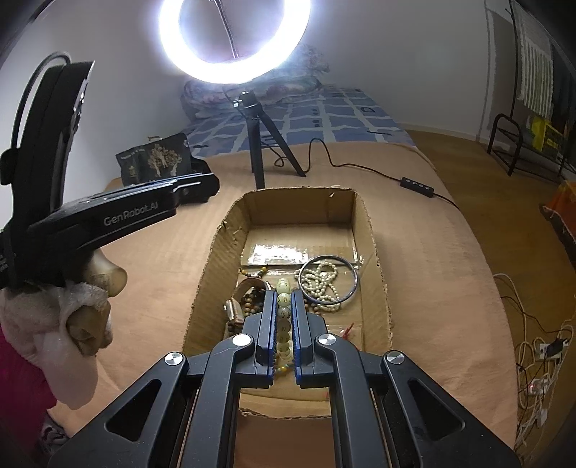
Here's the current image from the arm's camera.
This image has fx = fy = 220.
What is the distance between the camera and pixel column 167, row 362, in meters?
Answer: 0.061 meters
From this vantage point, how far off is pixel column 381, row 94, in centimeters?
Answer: 119.9 centimeters
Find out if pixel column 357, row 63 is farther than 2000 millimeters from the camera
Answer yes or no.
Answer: no
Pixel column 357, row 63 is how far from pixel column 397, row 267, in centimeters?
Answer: 147.8 centimeters
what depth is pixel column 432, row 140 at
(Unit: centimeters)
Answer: 122.1 centimeters
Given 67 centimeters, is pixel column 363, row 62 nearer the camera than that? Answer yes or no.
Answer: no
